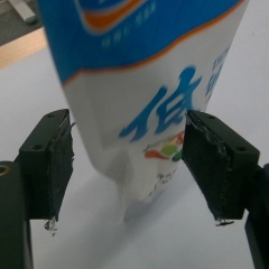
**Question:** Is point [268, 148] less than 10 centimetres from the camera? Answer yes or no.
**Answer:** No.

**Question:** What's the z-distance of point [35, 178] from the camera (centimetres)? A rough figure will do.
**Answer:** 8 centimetres.

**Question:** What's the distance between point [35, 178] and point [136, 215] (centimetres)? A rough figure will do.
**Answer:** 12 centimetres.

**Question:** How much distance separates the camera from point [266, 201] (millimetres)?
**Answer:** 72 millimetres.

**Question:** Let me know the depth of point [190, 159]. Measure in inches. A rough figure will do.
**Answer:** 4 inches.

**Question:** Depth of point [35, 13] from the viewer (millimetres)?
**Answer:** 1300 millimetres.

